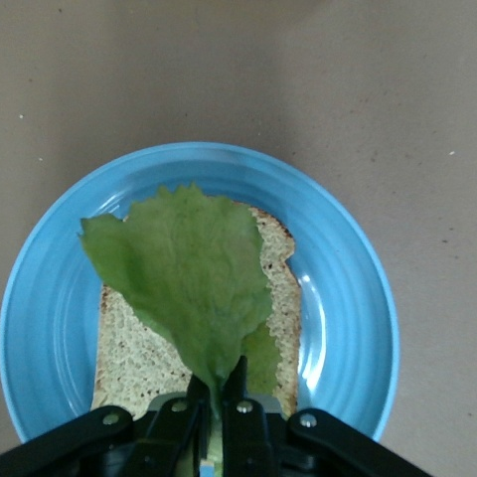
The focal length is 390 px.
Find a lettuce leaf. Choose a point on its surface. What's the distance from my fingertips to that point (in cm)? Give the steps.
Where the fingertips would meet: pixel (223, 380), depth ≈ 16.4 cm
Lettuce leaf: pixel (181, 258), depth ≈ 14.3 cm
Ahead = object depth − fingertip depth = 14.3 − 16.4 = -2.1 cm
Right of the fingertips ≈ -1.4 cm
Down from the fingertips ≈ -5.3 cm
Distance = √(ahead² + right² + down²) = √((-2.1)² + (-1.4)² + (-5.3)²) = 5.9 cm
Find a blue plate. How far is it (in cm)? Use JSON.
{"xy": [49, 327], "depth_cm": 19.9}
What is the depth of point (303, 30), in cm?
21.5
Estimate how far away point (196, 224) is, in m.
0.15
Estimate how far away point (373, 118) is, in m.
0.21
